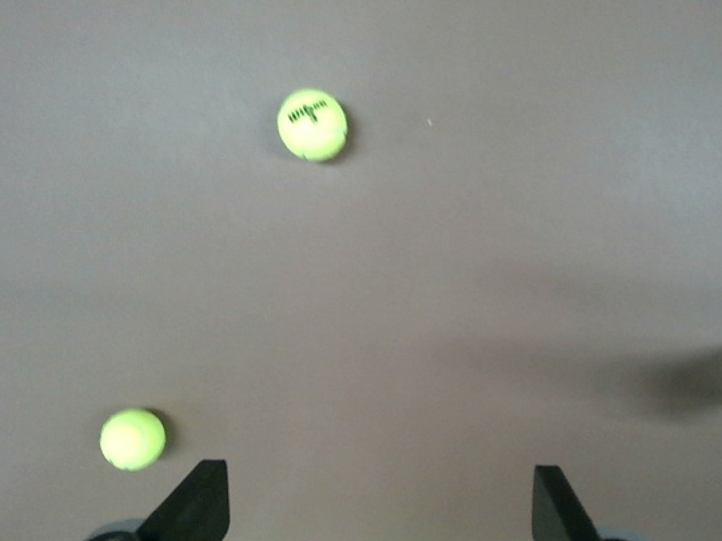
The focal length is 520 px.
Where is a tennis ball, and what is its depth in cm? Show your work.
Position in the image: (310, 119)
Opposite edges: (312, 90), (312, 160)
Span in pixels = 160 - 90 = 70 px
Actual span ~ 6.8 cm
Depth = focal length * actual span / span in pixels = 520 * 6.8 / 70 = 50.5 cm
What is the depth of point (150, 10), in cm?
53.4
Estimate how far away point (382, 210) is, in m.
0.579
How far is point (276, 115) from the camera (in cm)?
55.6
